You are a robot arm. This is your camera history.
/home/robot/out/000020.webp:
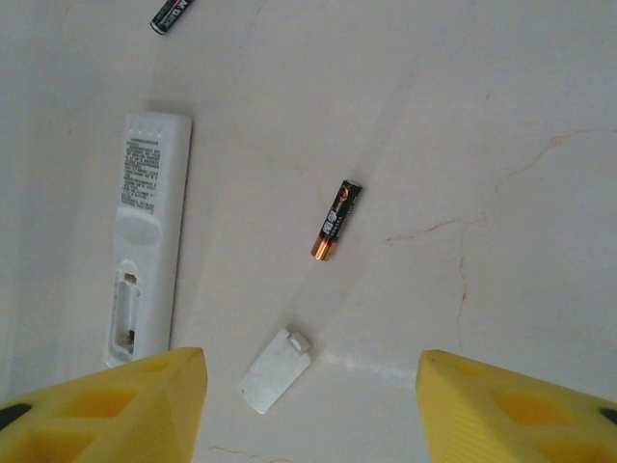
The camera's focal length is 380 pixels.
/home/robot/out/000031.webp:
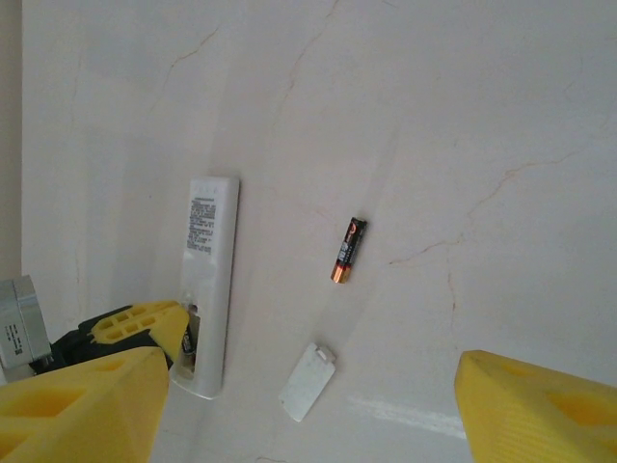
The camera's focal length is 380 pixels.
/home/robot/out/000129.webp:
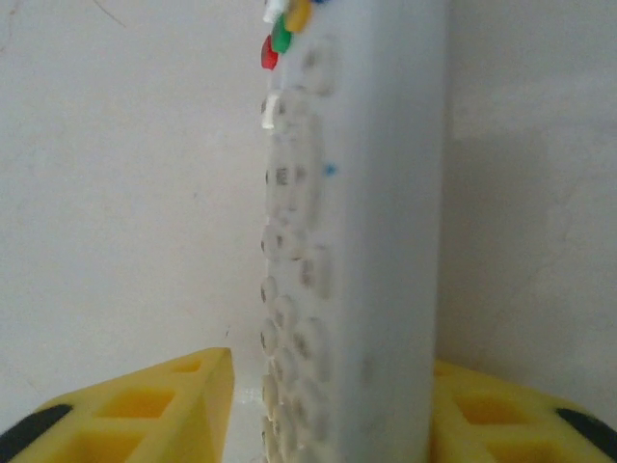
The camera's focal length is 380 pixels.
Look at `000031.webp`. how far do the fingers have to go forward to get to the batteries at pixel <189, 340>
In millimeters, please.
171 millimeters.
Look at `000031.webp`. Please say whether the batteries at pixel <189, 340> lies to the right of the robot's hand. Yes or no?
No.
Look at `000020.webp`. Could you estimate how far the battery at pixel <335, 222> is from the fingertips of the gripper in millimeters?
104 millimeters.
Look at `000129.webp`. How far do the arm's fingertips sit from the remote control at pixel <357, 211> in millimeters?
56 millimeters.
